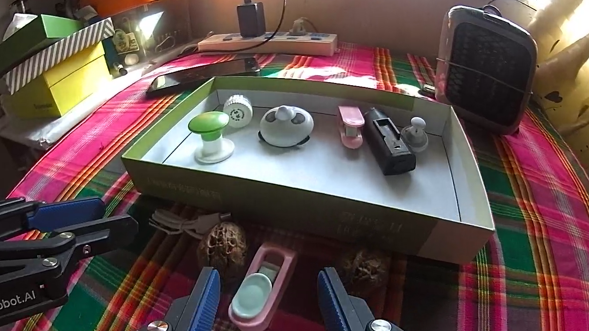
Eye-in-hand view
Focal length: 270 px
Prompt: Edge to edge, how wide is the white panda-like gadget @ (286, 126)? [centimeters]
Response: 4.5 cm

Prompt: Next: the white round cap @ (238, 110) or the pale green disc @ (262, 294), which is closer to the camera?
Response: The pale green disc

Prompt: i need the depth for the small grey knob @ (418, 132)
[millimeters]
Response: 192 mm

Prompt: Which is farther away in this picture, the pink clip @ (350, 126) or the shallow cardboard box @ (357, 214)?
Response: The pink clip

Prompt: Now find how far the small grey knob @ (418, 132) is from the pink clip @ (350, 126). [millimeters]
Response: 58 mm

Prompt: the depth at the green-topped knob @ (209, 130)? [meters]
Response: 0.196 m

